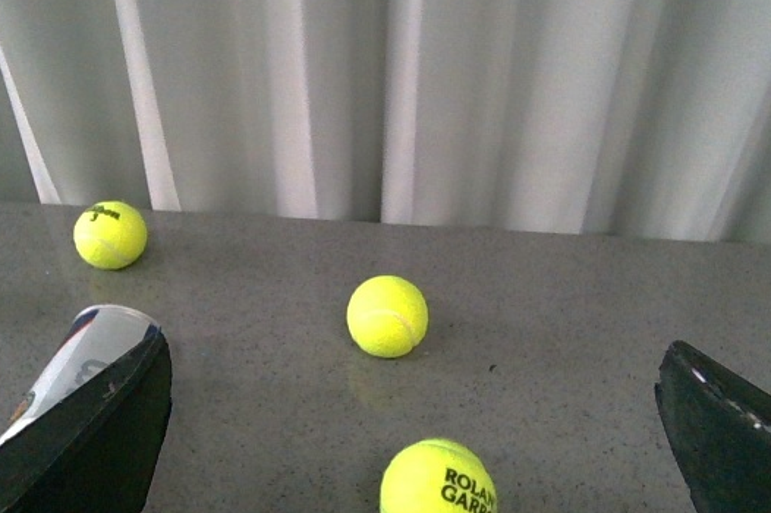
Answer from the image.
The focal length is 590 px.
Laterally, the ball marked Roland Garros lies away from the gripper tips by 1.4 inches to the right.
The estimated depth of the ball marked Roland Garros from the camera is 11.9 inches.
